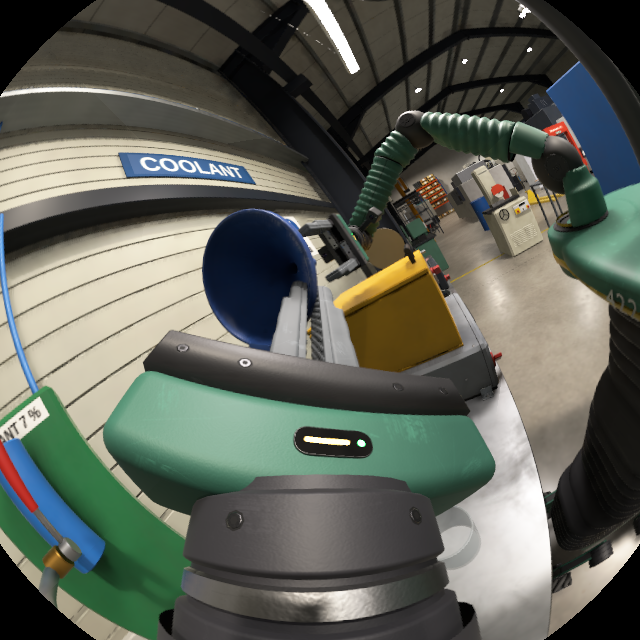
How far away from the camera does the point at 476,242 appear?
4.773 metres

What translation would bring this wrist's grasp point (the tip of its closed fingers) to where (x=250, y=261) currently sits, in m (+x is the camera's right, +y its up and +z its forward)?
(-0.060, 0.040, 0.035)

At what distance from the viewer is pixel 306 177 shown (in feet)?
9.475

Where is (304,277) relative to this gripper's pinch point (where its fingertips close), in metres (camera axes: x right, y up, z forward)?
(-0.005, 0.019, 0.016)

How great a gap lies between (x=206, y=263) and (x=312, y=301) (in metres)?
0.111

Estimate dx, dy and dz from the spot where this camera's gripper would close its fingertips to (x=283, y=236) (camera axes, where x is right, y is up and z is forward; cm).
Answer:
(-2.2, 5.2, 0.0)

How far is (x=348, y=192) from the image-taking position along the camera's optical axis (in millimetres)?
2735

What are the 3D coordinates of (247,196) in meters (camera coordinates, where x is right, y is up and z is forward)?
(-0.442, 0.753, 1.254)

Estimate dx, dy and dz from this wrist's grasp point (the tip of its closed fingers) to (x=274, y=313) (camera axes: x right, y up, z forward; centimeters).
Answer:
(-3.4, -1.1, 3.3)

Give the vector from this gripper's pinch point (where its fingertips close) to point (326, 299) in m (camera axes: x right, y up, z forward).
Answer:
(0.013, -0.004, -0.028)

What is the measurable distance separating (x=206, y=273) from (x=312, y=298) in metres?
0.111

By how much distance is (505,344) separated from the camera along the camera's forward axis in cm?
156.6

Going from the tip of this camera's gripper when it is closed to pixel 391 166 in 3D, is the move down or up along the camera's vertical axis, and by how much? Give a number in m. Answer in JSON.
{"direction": "up", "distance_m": 0.317}

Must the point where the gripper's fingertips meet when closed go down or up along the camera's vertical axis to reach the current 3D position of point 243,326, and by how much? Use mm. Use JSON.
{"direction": "down", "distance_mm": 24}

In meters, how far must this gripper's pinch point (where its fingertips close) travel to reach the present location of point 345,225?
0.290

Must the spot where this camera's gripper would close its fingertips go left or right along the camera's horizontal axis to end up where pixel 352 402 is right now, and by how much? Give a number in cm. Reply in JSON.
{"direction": "right", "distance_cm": 1.8}

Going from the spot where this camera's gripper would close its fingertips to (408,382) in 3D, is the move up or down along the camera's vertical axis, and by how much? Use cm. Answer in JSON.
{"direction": "down", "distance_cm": 4.0}

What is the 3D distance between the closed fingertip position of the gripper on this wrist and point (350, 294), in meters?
0.520

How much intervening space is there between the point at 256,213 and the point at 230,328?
0.106m

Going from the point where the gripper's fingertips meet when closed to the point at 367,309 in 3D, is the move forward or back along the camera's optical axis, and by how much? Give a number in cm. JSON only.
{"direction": "forward", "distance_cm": 30.9}
